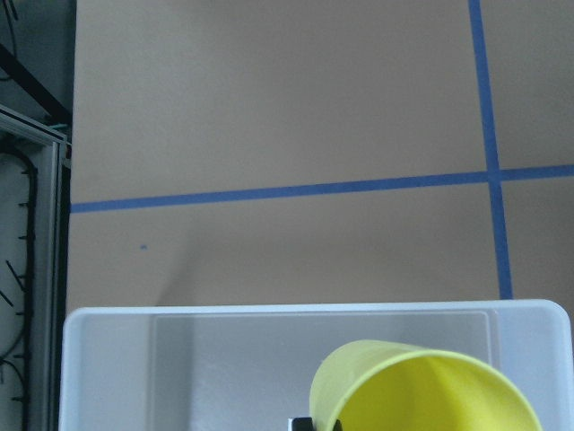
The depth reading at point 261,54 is four hundred three millimetres.
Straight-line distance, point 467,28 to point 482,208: one hundred sixty-four millimetres.
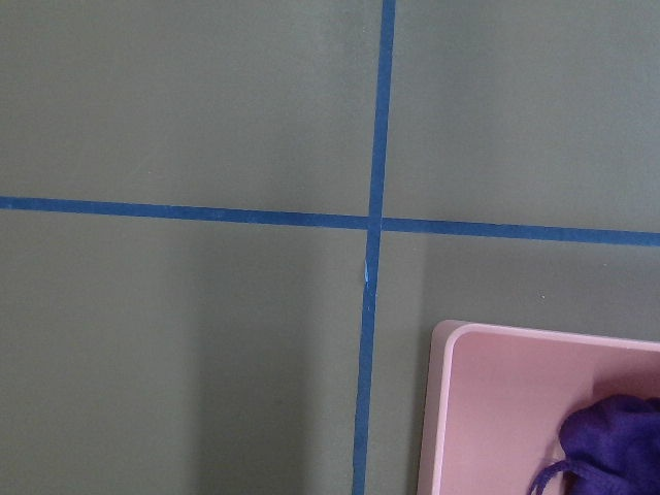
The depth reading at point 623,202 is three hundred forty-nine millimetres.
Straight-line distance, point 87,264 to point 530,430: three hundred fifty-eight millimetres.
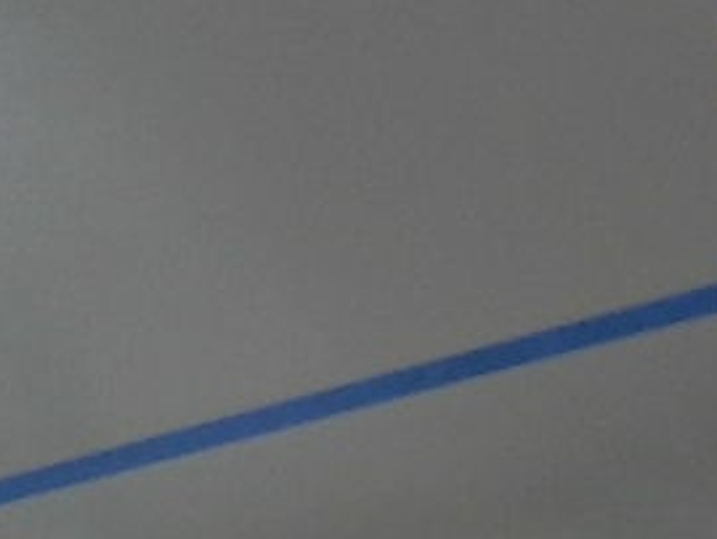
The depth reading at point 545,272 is four hundred thirty-three millimetres.
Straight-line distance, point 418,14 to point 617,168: ninety millimetres.
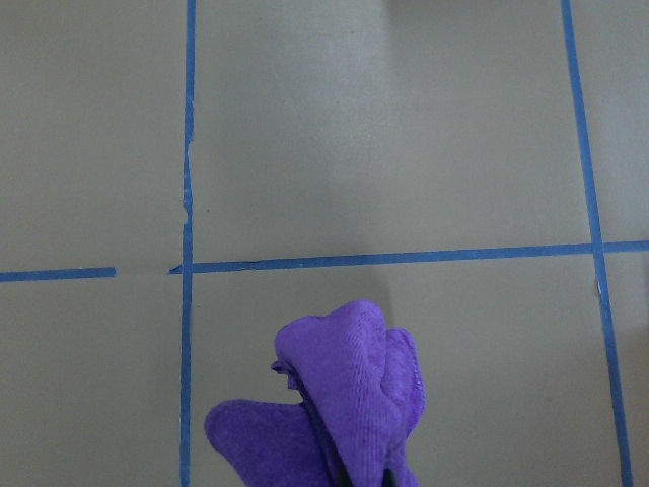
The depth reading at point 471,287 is four hundred fifty-two millimetres.
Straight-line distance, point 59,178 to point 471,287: four hundred thirty millimetres.
